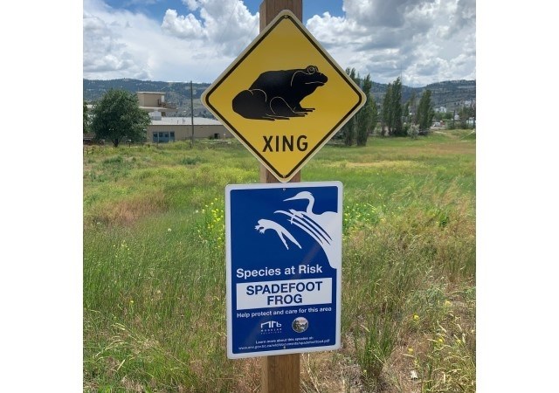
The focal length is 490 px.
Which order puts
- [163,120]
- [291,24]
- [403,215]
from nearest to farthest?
1. [291,24]
2. [403,215]
3. [163,120]

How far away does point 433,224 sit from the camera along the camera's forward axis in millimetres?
5742

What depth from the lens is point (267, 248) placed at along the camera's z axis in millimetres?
2131

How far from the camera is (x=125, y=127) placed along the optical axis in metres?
11.1

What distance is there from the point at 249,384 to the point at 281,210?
1327 mm

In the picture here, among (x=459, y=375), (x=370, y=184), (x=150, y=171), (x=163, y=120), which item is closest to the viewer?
(x=459, y=375)

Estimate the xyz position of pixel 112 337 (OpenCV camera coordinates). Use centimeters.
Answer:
(-112, 95, 329)

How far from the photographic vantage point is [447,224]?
579cm

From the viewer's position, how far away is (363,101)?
213cm

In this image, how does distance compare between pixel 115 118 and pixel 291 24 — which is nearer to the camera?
pixel 291 24

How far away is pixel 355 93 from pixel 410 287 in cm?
239

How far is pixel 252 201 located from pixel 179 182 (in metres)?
7.06

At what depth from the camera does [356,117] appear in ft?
38.9

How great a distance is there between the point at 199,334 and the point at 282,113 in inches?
69.7

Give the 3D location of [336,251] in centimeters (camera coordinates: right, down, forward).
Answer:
(26, 25, 221)

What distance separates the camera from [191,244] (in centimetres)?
495

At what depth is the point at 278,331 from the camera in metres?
2.19

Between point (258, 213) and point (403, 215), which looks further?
point (403, 215)

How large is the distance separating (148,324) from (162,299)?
309 mm

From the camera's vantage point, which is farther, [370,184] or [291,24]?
[370,184]

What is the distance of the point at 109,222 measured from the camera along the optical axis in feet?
21.2

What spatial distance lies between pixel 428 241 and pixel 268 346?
11.5ft

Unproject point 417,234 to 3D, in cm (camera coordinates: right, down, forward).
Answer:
(155, 43, 553)
